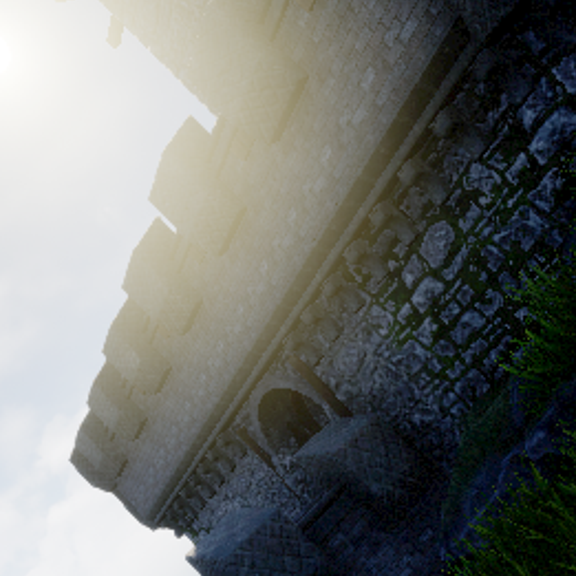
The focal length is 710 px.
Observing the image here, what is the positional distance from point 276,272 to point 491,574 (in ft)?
28.7

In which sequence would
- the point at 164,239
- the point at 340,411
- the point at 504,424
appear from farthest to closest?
the point at 164,239
the point at 340,411
the point at 504,424

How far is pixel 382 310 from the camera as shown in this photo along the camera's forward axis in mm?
13115

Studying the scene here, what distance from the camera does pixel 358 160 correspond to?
450 inches

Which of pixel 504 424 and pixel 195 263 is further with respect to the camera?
pixel 195 263

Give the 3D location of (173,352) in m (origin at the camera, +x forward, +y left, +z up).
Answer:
(17.60, 2.83, -1.70)

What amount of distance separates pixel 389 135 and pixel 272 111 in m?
2.02

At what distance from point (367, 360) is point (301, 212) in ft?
10.8

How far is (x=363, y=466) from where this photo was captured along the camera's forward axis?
12.7 metres

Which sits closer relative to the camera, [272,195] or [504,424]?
[504,424]

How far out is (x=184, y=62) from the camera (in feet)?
66.8

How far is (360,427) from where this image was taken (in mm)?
13242

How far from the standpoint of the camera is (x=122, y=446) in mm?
22190

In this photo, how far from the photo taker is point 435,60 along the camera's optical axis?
9893 mm

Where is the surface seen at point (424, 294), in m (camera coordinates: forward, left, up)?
(12.32, -2.40, -0.19)

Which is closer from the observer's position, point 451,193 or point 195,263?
point 451,193

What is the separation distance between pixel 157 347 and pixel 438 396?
785 centimetres

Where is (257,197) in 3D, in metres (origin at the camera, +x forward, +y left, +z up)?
(13.29, 0.54, 1.56)

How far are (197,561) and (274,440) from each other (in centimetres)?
634

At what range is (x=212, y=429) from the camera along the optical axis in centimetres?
1832

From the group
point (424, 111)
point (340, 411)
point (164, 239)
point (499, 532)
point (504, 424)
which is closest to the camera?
point (499, 532)

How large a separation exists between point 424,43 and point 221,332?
805 cm

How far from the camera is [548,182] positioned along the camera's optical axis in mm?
10063
